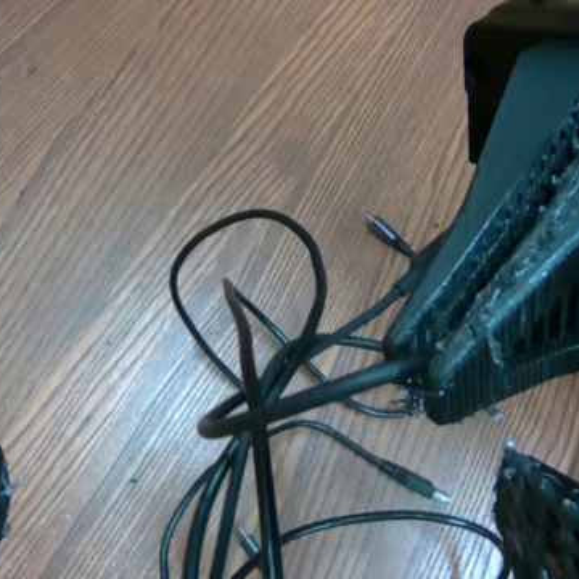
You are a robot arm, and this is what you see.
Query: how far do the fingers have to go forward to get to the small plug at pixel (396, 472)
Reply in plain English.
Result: In the gripper's forward direction, the gap from the tips to the small plug at pixel (396, 472) measures 0.197m.
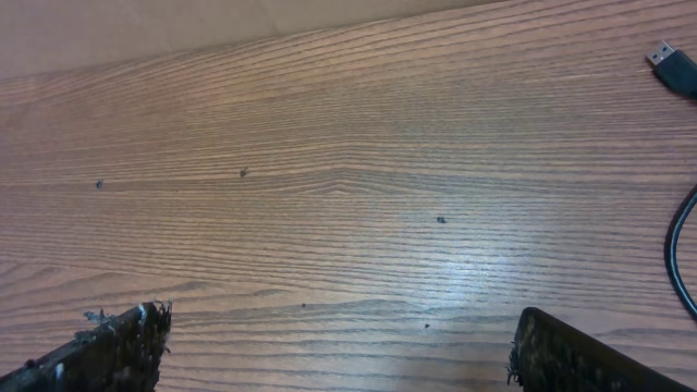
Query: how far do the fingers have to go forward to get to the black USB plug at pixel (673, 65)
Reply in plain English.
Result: In the gripper's forward direction, the gap from the tips to the black USB plug at pixel (673, 65) measures 0.184m.
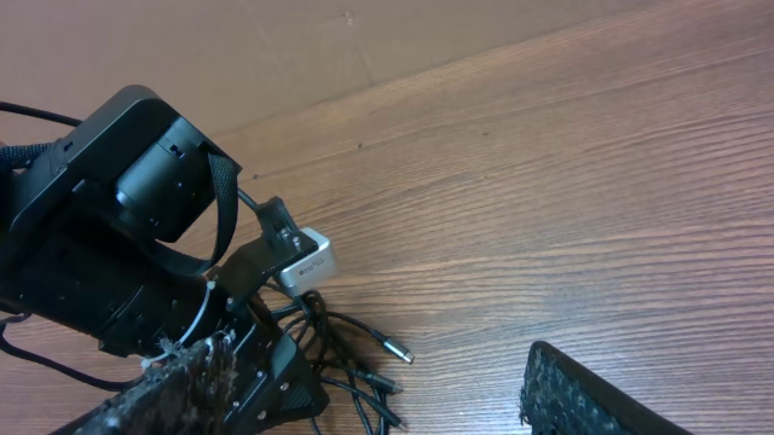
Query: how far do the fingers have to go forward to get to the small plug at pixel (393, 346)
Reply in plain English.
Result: In the gripper's forward direction, the gap from the tips to the small plug at pixel (393, 346) measures 0.203m.
